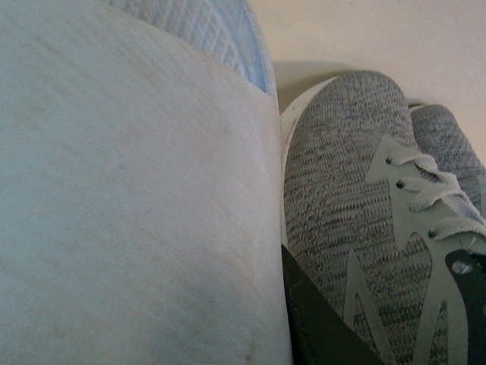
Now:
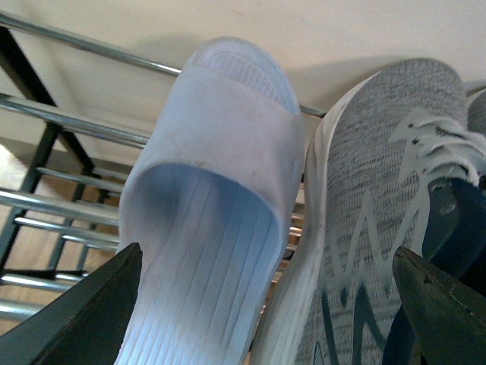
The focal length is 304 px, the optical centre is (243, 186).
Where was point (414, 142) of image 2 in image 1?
[398, 186]
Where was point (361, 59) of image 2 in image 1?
[307, 63]
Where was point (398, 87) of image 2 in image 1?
[357, 105]
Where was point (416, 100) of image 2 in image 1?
[380, 125]
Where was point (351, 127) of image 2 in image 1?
[312, 153]
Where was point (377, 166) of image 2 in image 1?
[360, 216]
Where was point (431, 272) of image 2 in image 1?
on the gripper
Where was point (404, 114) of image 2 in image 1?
[375, 143]
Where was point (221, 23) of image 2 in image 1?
out of view
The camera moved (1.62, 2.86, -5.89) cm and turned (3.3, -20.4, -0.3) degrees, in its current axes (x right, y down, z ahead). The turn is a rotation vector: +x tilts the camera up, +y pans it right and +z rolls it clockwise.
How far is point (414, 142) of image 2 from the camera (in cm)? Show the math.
In image 1: (398, 186)
Lens distortion: small
Without the rotation = (398, 186) rotated by (-3.3, 20.4, 0.3) degrees = (574, 208)
Shift in x = 574 - 414 = 160 px
Pixels from centre = 574 - 243 = 331 px
Depth = (focal length · move right - pixels from centre · move ahead) / shift = (304 · 1.62 - 331 · (-5.89)) / 160 = (492.48 - (-1949.59)) / 160 = 2442.07 / 160 = 15.3 cm
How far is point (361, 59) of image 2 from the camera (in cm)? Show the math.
In image 1: (307, 63)
Lens distortion: small
Without the rotation = (307, 63) rotated by (-3.3, 20.4, 0.3) degrees = (433, 67)
Shift in x = 433 - 361 = 72 px
Pixels from centre = 433 - 243 = 190 px
Depth = (focal length · move right - pixels from centre · move ahead) / shift = (304 · 1.62 - 190 · (-5.89)) / 72 = (492.48 - (-1119.1)) / 72 = 1611.58 / 72 = 22.4 cm
